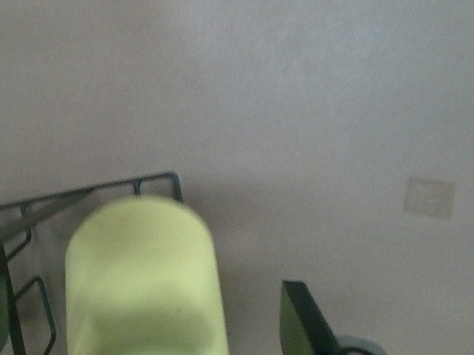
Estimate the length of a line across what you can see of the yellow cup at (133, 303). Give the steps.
True size ≈ 6.3 cm
Endpoints: (67, 305), (222, 301)
Apparent size = √((222 - 67)² + (305 - 301)²) = 155 px
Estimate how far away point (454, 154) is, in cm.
29.2
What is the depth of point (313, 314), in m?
0.125
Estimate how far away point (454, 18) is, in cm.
29.2
